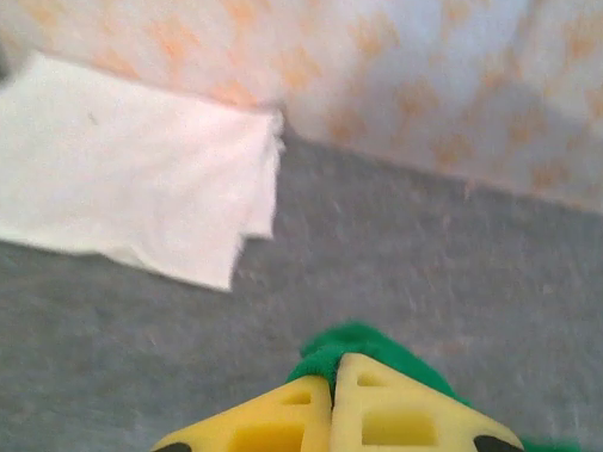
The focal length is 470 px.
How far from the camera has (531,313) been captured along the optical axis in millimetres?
507

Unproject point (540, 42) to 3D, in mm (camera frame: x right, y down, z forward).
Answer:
(251, -194, 473)

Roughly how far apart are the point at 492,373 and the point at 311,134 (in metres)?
0.350

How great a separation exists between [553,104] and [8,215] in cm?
58.3

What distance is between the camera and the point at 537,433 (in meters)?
0.425

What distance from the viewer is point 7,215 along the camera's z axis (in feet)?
1.443

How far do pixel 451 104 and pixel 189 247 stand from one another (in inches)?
13.40

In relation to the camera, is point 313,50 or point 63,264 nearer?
point 63,264

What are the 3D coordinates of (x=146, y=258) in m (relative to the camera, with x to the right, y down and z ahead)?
(-0.142, 0.029, 0.440)

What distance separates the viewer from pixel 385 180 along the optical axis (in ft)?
1.933

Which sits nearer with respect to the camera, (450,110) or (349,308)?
(349,308)

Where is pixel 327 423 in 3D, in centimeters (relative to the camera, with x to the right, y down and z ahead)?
(0.4, 2.9, 6.9)

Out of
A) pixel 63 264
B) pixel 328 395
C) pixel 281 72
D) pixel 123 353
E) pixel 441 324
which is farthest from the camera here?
pixel 281 72

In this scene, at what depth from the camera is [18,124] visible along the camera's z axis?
19.83 inches

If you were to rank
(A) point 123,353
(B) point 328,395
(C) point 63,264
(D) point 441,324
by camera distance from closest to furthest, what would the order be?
(B) point 328,395 → (A) point 123,353 → (C) point 63,264 → (D) point 441,324

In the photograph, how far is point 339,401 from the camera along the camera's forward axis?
7.5 cm

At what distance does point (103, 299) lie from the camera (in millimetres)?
427

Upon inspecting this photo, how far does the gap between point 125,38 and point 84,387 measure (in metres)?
0.370

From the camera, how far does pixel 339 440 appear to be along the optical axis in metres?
0.064

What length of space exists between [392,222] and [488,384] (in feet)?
0.662

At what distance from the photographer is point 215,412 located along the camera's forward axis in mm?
388

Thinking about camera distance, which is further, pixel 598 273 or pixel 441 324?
pixel 598 273

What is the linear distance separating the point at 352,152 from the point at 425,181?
4.04 inches
